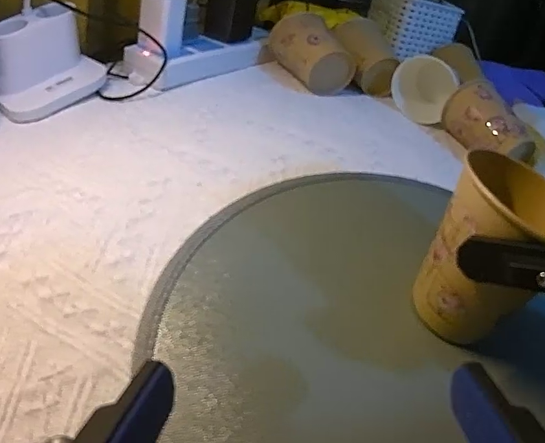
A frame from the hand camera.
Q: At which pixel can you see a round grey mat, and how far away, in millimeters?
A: column 325, row 362, 174 millimetres
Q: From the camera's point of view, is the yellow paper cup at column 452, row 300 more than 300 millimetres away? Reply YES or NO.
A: NO.
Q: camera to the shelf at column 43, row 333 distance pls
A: Not in frame.
